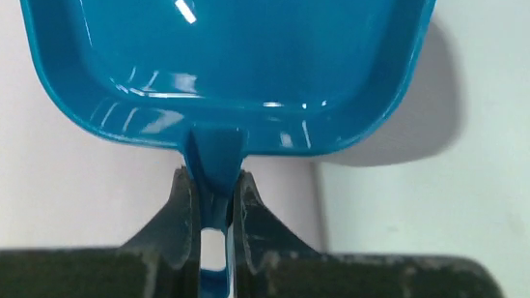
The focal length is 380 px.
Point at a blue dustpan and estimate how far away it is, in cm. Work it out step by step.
Position in the image: (231, 14)
Edges: (35, 64), (414, 64)
Size in the image = 414 - 35 = 379 px
Physical size ≈ 11.3 cm
Depth = focal length · physical size / size in the image = 380 · 11.3 / 379 = 11.3 cm
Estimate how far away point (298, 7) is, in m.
0.122
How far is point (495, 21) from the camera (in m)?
0.470
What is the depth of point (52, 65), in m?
0.120
